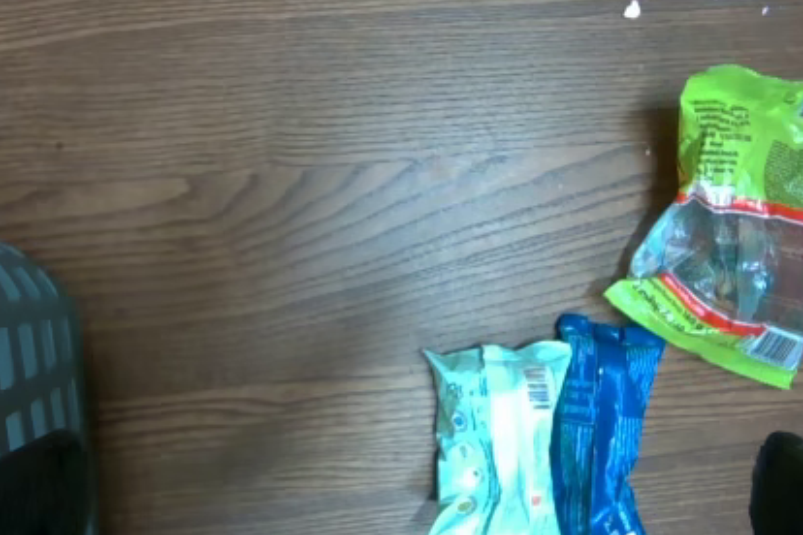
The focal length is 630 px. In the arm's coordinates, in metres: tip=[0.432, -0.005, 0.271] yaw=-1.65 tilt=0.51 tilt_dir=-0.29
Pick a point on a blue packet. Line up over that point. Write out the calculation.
Blue packet: at (606, 394)
Where the gripper would land: (354, 318)
Offset right in the image: about 0.142 m
Offset up in the image: about -0.041 m
Image right, in the arm's axes = (cos(yaw), sin(yaw)) = (cos(-1.65), sin(-1.65)) = (-0.079, -0.997)
Image up, in the arm's axes = (-sin(yaw), cos(yaw)) = (0.997, -0.079)
Move = offset right * image right + offset up * image up = 0.142 * (-0.079, -0.997) + (-0.041) * (0.997, -0.079) = (-0.052, -0.138) m
Target = tip + move = (0.432, -0.005) + (-0.052, -0.138) = (0.380, -0.143) m
Distance to move = sqrt((-0.052)^2 + (-0.138)^2) = 0.147 m
Lined up before the move (within 0.02 m)? 0.147 >= 0.02, so no
